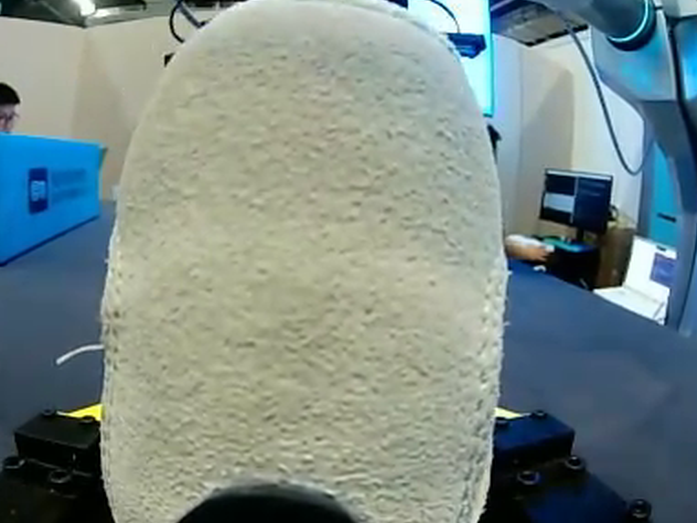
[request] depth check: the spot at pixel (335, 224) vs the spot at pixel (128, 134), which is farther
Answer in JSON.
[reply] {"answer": "spot at pixel (128, 134)"}
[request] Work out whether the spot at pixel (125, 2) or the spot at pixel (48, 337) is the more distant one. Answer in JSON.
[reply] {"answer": "spot at pixel (125, 2)"}
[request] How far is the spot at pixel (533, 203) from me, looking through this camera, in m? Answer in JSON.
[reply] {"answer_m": 2.57}
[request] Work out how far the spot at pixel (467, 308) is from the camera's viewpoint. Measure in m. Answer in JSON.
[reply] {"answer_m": 0.05}
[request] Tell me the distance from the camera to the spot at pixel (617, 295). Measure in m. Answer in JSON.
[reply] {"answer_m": 1.39}
